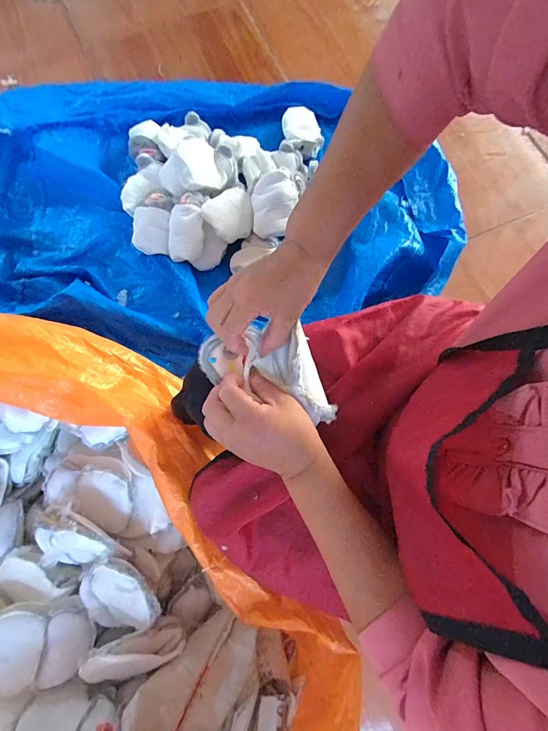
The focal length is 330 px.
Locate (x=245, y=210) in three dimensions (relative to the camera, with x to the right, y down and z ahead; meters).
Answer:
(-0.076, -0.404, 0.883)

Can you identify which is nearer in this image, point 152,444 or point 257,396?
point 257,396

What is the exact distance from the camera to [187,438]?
2.010ft

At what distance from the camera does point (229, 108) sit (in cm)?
104.4

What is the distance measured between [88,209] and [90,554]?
3.068 ft

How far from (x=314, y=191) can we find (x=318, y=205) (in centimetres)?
1.2

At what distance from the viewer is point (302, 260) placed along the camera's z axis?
0.328 m

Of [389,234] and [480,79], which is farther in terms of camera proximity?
[389,234]

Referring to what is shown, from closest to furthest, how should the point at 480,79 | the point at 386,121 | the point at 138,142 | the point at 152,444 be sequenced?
the point at 480,79 → the point at 386,121 → the point at 152,444 → the point at 138,142

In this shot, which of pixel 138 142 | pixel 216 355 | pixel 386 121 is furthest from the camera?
pixel 138 142

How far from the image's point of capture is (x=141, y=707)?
0.517 meters

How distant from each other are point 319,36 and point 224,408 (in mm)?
1438

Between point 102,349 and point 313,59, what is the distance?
1.245 meters

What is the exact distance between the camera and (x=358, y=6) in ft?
3.989

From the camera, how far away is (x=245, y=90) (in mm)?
1058

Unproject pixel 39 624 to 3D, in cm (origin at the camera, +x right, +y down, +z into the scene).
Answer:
(-40.5, 44.9, 54.7)

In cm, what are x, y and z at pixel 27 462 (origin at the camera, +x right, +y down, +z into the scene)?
(-53.8, 21.4, 70.0)

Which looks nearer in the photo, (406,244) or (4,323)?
(4,323)

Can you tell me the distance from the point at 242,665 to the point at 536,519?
631 millimetres

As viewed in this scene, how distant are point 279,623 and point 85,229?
1.098m

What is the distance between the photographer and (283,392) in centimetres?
35.7

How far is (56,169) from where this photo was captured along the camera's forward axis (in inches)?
38.45

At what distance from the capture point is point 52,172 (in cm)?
97.8
